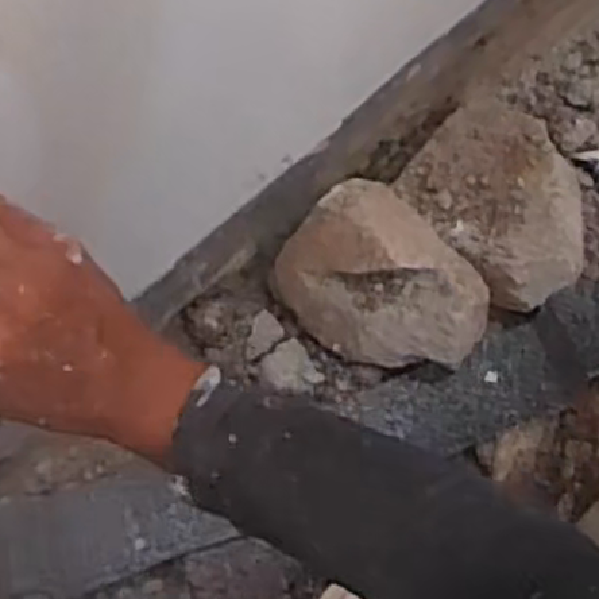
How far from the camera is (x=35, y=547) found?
92.6cm

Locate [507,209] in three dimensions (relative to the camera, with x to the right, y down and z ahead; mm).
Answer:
(185, -79, 912)

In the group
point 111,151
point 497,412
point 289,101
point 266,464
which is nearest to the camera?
point 266,464

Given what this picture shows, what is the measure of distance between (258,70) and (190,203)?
0.378 ft

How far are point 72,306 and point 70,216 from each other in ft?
0.544

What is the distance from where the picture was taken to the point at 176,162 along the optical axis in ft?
2.374

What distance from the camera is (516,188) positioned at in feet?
3.064

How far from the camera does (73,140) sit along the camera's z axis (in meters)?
0.616

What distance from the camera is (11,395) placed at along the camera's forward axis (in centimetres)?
50.7

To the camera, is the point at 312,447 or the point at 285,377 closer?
the point at 312,447

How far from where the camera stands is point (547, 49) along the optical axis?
110.3 cm

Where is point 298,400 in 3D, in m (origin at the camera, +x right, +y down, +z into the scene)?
(0.000, 0.090, 0.941)

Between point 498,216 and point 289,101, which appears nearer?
point 289,101

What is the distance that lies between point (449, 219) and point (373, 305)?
0.337ft

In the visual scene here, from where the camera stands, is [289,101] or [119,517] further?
[119,517]

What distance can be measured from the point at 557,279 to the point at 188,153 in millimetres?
346

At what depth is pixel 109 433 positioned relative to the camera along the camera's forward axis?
1.719ft

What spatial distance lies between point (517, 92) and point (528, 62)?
0.122 feet

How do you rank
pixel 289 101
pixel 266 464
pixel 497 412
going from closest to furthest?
pixel 266 464
pixel 289 101
pixel 497 412

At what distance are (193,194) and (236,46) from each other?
12.9cm

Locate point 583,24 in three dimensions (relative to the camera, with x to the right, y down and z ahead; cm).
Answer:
(31.0, -30.0, 111.5)

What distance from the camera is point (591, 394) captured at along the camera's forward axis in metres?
0.944

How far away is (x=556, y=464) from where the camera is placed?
0.929 meters
